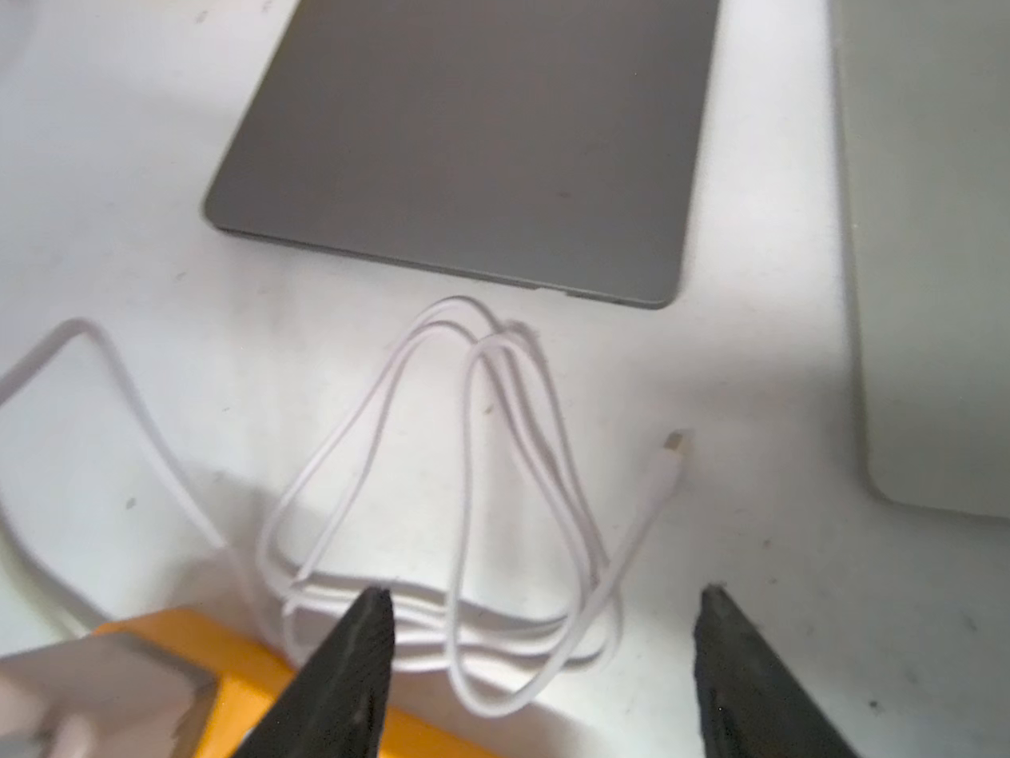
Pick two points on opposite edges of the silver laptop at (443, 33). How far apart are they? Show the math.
Physical span ≈ 20.6 cm
Opposite edges: (296, 12), (708, 71)
Span in the image = √((708 − 296)² + (71 − 12)²) = 416 px
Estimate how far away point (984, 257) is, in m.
0.192
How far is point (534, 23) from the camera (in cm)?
25.3
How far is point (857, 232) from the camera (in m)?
0.202
